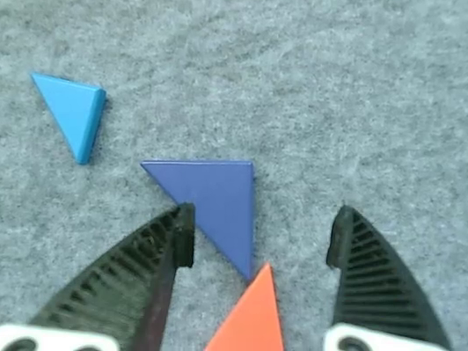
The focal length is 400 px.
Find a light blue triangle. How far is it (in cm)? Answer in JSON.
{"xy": [76, 104], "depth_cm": 17.2}
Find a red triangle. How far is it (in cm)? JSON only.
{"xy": [252, 325], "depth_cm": 15.3}
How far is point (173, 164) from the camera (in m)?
0.163
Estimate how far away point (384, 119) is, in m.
0.166
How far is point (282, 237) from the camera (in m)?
0.165
